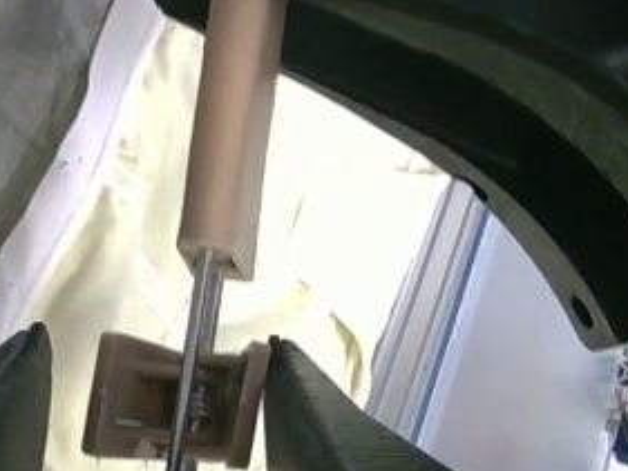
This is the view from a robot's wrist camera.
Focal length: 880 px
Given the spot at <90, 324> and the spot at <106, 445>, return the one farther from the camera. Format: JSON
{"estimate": "spot at <90, 324>"}
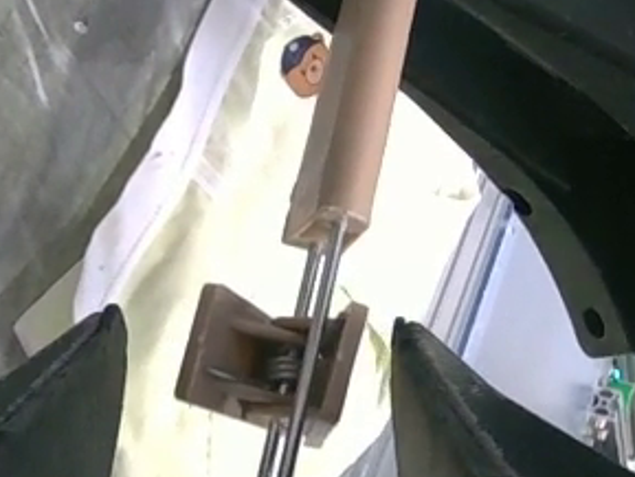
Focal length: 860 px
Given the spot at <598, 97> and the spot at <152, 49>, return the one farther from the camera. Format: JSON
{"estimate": "spot at <152, 49>"}
